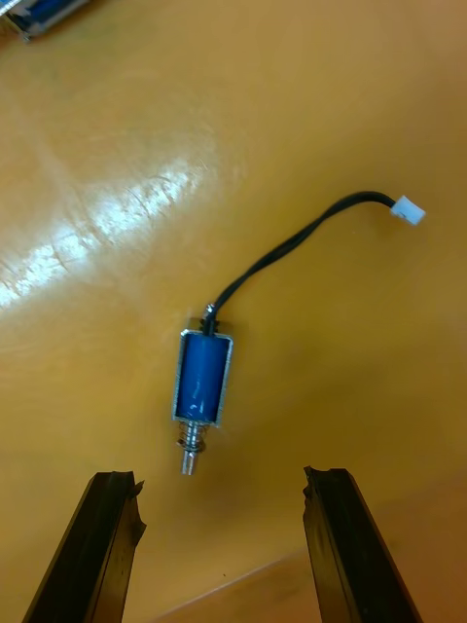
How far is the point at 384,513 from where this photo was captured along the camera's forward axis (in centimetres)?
13.5

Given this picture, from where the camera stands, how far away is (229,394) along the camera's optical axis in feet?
0.42

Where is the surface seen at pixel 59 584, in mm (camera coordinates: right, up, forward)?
(-30, -52, 69)

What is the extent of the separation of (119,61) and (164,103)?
17 mm

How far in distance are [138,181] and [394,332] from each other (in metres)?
0.09

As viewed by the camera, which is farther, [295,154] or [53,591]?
[295,154]

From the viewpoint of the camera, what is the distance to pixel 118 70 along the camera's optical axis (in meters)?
0.11

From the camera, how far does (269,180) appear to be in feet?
0.37

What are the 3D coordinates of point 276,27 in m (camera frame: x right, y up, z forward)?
(0.015, 0.077, 0.106)

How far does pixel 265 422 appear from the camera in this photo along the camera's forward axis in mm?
130

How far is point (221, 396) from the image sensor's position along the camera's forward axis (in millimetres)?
118

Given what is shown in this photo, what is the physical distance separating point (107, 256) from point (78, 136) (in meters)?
0.04

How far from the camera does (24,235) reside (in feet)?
0.39

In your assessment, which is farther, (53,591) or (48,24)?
(48,24)

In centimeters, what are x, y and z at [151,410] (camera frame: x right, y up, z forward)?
(-2.5, -3.7, 12.9)

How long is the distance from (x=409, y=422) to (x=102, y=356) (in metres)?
0.11

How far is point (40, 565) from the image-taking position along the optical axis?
143 mm

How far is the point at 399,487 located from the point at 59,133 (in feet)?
0.53

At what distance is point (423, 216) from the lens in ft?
0.38

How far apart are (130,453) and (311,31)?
14.3 cm
